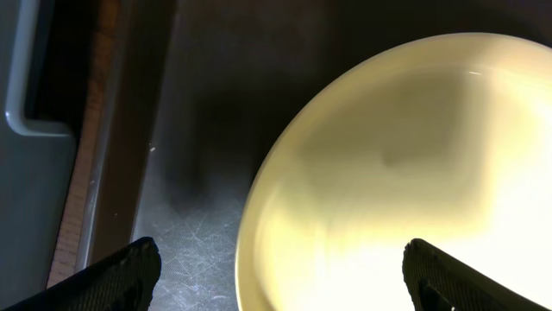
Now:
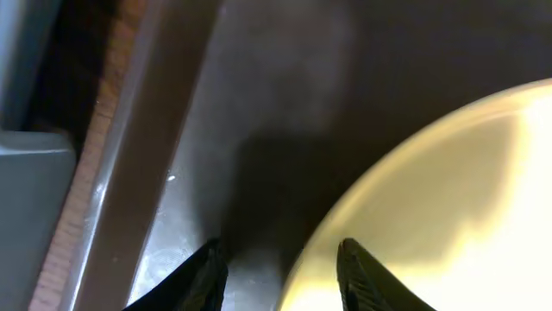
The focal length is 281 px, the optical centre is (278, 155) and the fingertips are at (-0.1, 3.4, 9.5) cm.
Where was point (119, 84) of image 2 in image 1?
[104, 82]
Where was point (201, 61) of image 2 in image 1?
[165, 58]
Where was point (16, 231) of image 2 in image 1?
[36, 201]
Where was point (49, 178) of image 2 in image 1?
[57, 158]
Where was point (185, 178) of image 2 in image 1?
[162, 149]
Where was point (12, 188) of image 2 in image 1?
[30, 164]
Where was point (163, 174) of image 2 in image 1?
[146, 148]
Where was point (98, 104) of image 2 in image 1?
[89, 100]
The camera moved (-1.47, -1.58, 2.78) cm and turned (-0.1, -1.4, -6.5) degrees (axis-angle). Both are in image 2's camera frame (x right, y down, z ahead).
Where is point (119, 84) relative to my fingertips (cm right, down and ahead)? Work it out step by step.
In image 1: (104, 82)
Lens distortion: small
Corrected for the turn = (104, 82) rotated by (0.1, 1.4, 6.5) degrees = (122, 64)
Disparity in y = 64 - 84 = -20 px
Pixels from centre = 64 - 155 = -91 px
Depth = (focal length · move down - pixels from centre · move ahead) / disparity = (281 · (-1.58) - (-91) · 2.78) / (-20) = (-443.98 - (-252.98)) / (-20) = -191 / (-20) = 9.6 cm
Right of the camera = (x - centre x) · depth / focal length = (119 - 278) · 9.6 / 281 = -5.4 cm
Down from the camera = (y - centre y) · depth / focal length = (84 - 155) · 9.6 / 281 = -2.4 cm
From the fingertips = (right, down, depth) - fingertips = (-5.4, -2.4, 9.6) - (-0.1, 3.4, 9.5) = (-5.3, -5.8, 0.1) cm
Would the fingertips close on that exact spot? no
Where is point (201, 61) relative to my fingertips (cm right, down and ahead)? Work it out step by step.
In image 1: (165, 58)
Lens distortion: small
Corrected for the turn = (165, 58) rotated by (0.1, 1.4, 6.5) degrees = (184, 47)
Disparity in x = 184 - 201 = -17 px
Pixels from centre = 184 - 278 = -94 px
Depth = (focal length · move right - pixels from centre · move ahead) / disparity = (281 · (-1.47) - (-94) · 2.78) / (-17) = (-413.07 - (-261.32)) / (-17) = -151.75 / (-17) = 8.9 cm
Right of the camera = (x - centre x) · depth / focal length = (201 - 278) · 8.9 / 281 = -2.4 cm
Down from the camera = (y - centre y) · depth / focal length = (61 - 155) · 8.9 / 281 = -3.0 cm
From the fingertips = (right, down, depth) - fingertips = (-2.4, -3.0, 8.9) - (-0.1, 3.4, 9.5) = (-2.3, -6.4, -0.6) cm
Would the fingertips close on that exact spot? no
